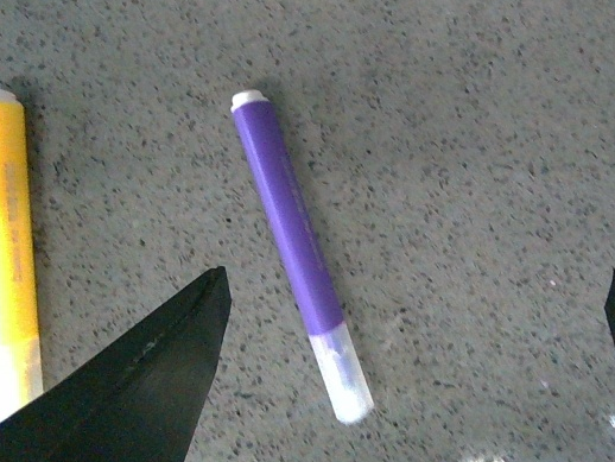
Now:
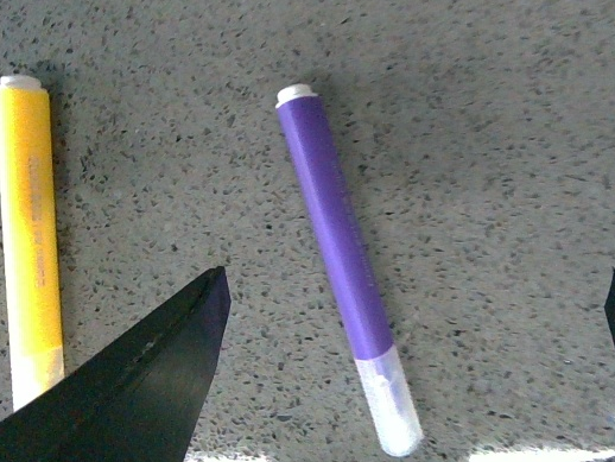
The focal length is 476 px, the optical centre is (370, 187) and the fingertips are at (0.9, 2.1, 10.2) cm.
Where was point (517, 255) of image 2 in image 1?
[453, 238]
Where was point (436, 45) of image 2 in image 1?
[374, 52]
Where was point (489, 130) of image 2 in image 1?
[424, 126]
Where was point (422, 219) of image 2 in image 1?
[366, 208]
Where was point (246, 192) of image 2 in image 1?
[206, 190]
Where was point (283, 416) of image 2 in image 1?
[246, 394]
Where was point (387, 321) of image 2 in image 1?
[338, 301]
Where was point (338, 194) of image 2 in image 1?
[289, 188]
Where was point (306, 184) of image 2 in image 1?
[260, 180]
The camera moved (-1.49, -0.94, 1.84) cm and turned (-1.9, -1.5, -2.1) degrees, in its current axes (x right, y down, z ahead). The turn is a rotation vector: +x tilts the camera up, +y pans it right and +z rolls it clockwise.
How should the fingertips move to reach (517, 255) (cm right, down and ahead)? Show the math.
Same point in image 1: (453, 238)
Lens distortion: small
With the camera's turn undone = (453, 238) rotated by (1.9, 1.5, 2.1) degrees = (464, 226)
Shift in x = 464 - 517 = -53 px
Pixels from centre = 464 - 370 = 94 px
Depth = (focal length × move right - pixels from centre × move ahead) / shift = (476 × (-1.49) - 94 × 1.84) / (-53) = (-709.24 - 172.96) / (-53) = -882.2 / (-53) = 16.6 cm
Right of the camera = (x - centre x) × depth / focal length = (517 - 370) × 16.6 / 476 = 5.1 cm
Down from the camera = (y - centre y) × depth / focal length = (255 - 187) × 16.6 / 476 = 2.4 cm
From the fingertips = (right, down, depth) - fingertips = (5.1, 2.4, 16.6) - (0.9, 2.1, 10.2) = (4.2, 0.3, 6.4) cm
If I closed now, would that point be between the fingertips? no
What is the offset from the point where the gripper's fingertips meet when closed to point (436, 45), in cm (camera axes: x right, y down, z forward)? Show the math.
Same point in image 1: (374, 52)
Lens distortion: small
With the camera's turn undone = (374, 52) rotated by (1.9, 1.5, 2.1) degrees = (392, 35)
Shift in x = 392 - 436 = -44 px
Pixels from centre = 392 - 370 = 22 px
Depth = (focal length × move right - pixels from centre × move ahead) / shift = (476 × (-1.49) - 22 × 1.84) / (-44) = (-709.24 - 40.48) / (-44) = -749.72 / (-44) = 17.0 cm
Right of the camera = (x - centre x) × depth / focal length = (436 - 370) × 17.0 / 476 = 2.4 cm
Down from the camera = (y - centre y) × depth / focal length = (45 - 187) × 17.0 / 476 = -5.1 cm
From the fingertips = (right, down, depth) - fingertips = (2.4, -5.1, 17.0) - (0.9, 2.1, 10.2) = (1.5, -7.2, 6.8) cm
If I closed now, would that point be between the fingertips? no
